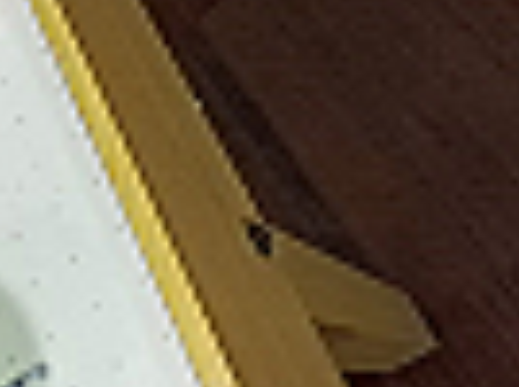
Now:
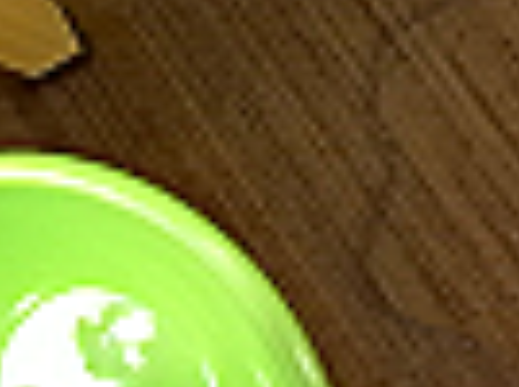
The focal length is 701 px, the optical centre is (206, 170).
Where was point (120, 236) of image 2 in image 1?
out of view
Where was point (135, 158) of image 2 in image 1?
out of view
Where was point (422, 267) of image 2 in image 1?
out of view
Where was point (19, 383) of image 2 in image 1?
out of view
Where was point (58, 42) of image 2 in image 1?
[423, 347]
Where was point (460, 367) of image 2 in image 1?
out of view
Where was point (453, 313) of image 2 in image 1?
out of view
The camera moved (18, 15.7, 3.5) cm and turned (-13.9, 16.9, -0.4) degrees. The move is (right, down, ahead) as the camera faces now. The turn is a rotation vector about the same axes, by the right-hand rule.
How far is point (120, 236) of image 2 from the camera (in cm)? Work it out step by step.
Match in image 1: out of view, so can't triangulate
Depth ≈ 19.5 cm
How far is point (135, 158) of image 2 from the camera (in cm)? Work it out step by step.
Match in image 1: out of view, so can't triangulate
Depth ≈ 96.4 cm
